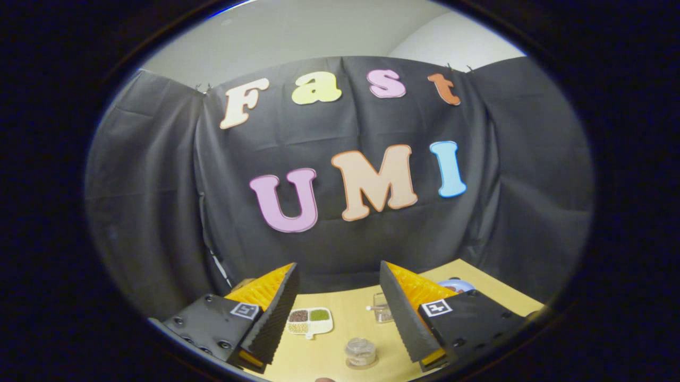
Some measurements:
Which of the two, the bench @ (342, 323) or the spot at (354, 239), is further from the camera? the spot at (354, 239)
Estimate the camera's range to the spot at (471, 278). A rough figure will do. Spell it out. fifty centimetres
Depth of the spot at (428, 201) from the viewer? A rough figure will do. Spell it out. seventy-six centimetres
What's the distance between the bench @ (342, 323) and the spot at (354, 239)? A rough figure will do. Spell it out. forty-two centimetres
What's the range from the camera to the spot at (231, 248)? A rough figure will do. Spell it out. sixty-eight centimetres
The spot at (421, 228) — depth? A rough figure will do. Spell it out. seventy-seven centimetres
